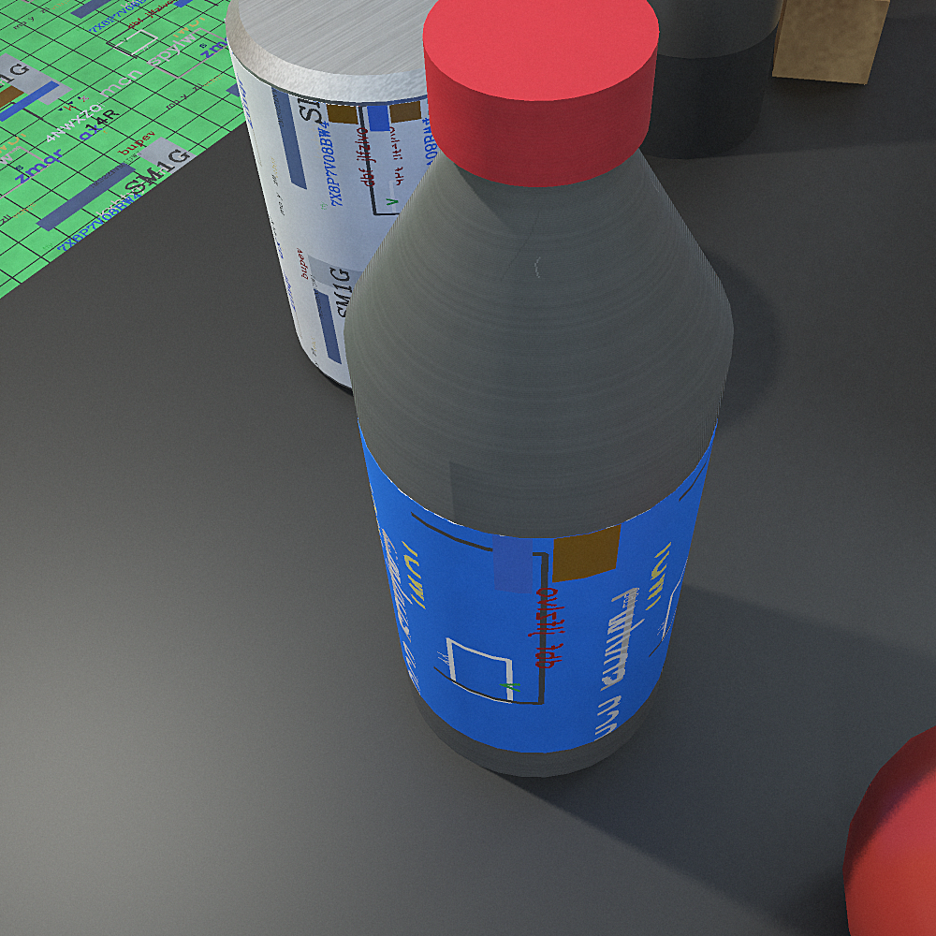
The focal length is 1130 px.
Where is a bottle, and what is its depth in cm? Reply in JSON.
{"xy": [537, 387], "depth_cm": 16.1}
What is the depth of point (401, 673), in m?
0.28
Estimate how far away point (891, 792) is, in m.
0.21
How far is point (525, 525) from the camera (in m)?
0.18
